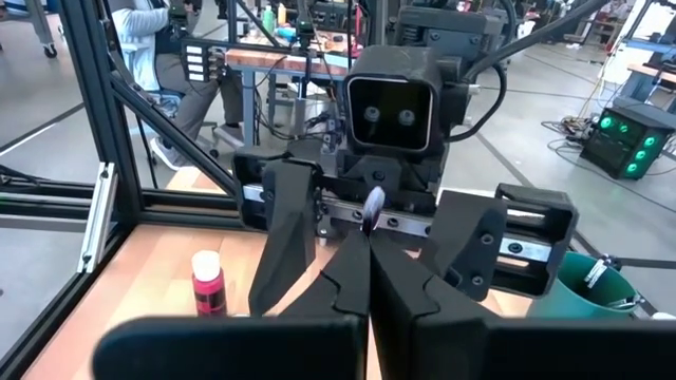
(1) Say how far the point at (550,232) is from the table located at (158,260). Round it. Spell it out.
Solution: forty-nine centimetres
(2) What's the depth to the table located at (158,260)? Round it. Spell it out.
Solution: forty-nine centimetres
(3) how far the point at (437,71) from the point at (45,202)
Round it. Spell it out.
Solution: sixty-four centimetres
(4) farther from camera: the point at (45,202) or the point at (437,71)?
Solution: the point at (45,202)
(5) What distance separates the point at (550,232) from the camera? Round it. Spell it out.
Solution: seventeen centimetres
(6) Okay, the point at (378,261) versus the point at (55,140): which one's closer to the camera?
Solution: the point at (378,261)
(7) What's the depth of the point at (113,87) in this frame? Round it. Spell it out.
Solution: forty-four centimetres
(8) distance from camera to the point at (556,61)? Round it. Spell it out.
Solution: five hundred sixty-one centimetres
